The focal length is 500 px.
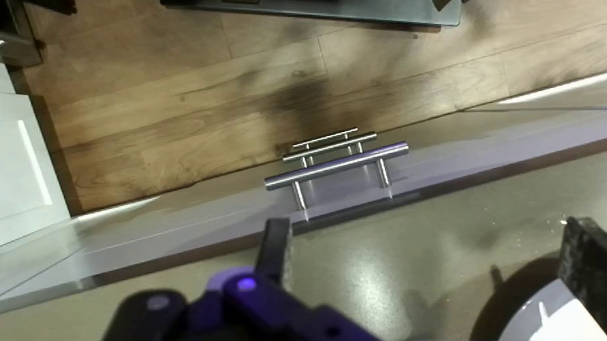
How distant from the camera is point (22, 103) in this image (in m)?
1.273

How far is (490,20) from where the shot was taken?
1.372 metres

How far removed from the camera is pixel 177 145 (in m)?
1.416

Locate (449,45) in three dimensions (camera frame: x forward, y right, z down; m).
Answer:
(1.381, 0.408, -0.346)

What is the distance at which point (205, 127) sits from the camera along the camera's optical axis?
55.50 inches

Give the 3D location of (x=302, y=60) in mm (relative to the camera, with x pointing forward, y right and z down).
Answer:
(1387, -2, -300)

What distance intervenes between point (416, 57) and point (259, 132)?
48.3 cm

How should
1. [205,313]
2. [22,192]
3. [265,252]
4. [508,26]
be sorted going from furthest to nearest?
[508,26], [22,192], [265,252], [205,313]

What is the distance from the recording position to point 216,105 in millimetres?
1402

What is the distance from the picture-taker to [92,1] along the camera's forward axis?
4.511 ft

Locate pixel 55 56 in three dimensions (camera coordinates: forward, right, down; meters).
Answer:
(1.390, -0.656, -0.303)

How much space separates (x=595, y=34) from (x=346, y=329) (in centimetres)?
157.3

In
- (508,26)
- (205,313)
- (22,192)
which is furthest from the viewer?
(508,26)

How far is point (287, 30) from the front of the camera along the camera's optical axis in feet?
4.520

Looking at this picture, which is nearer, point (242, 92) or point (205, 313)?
point (205, 313)

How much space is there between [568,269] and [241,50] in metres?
1.307

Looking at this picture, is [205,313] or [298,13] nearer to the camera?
[205,313]

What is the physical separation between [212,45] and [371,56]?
432 mm

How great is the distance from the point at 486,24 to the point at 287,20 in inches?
21.62

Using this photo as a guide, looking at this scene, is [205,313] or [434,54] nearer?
[205,313]

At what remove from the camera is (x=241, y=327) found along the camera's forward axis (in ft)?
0.359

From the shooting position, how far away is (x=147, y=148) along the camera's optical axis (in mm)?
1417

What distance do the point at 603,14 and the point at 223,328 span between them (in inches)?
62.80
